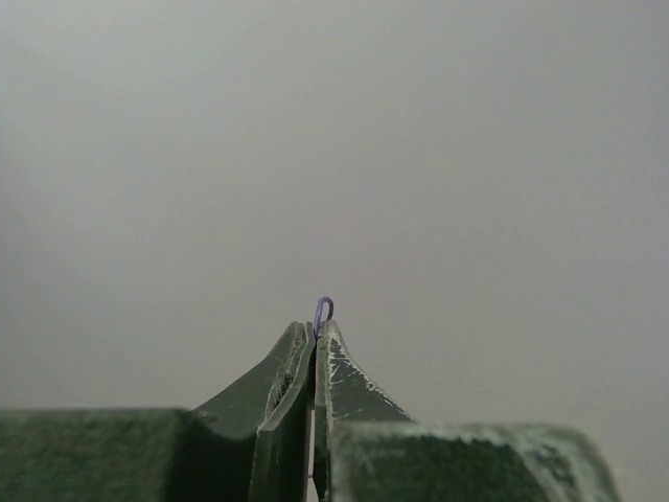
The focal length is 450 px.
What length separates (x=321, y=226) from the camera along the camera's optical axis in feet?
1.981

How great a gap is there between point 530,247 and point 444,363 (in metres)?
0.205

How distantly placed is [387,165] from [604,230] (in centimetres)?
32.3

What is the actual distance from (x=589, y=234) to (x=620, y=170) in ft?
0.309

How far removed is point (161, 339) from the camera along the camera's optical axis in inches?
24.46

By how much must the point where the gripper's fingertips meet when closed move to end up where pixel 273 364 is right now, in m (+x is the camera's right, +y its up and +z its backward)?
(-0.008, 0.001, 0.048)

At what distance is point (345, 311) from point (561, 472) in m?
0.602

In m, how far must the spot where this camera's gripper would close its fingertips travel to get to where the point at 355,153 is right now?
0.465

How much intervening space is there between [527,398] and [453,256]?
0.841ft

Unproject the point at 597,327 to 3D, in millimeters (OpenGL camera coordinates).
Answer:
(389, -114, -654)

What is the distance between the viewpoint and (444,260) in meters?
0.621

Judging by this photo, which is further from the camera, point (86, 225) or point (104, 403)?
point (104, 403)

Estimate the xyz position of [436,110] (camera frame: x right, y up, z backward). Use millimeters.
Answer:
(131, 181, -577)

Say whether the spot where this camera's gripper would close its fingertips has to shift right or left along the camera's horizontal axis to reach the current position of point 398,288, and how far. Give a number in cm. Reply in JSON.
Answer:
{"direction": "right", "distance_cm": 9.6}

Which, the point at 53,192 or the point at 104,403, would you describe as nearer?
the point at 53,192

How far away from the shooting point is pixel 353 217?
60.3 cm

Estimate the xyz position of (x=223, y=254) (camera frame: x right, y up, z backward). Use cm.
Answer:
(-14.9, -0.5, -60.5)

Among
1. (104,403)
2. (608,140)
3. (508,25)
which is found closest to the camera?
(508,25)

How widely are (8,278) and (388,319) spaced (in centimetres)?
51.2

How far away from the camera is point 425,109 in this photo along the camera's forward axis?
57.6 cm

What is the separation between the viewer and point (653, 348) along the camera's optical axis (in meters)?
0.667

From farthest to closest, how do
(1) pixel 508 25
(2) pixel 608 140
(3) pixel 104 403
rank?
(3) pixel 104 403, (2) pixel 608 140, (1) pixel 508 25

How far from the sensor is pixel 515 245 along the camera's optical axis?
62.1 cm

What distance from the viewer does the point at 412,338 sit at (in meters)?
0.641

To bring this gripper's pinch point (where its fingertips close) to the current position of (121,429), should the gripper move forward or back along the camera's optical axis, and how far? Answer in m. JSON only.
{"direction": "back", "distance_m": 0.116}

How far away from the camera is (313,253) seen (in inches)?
24.04

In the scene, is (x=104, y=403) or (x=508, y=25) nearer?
(x=508, y=25)
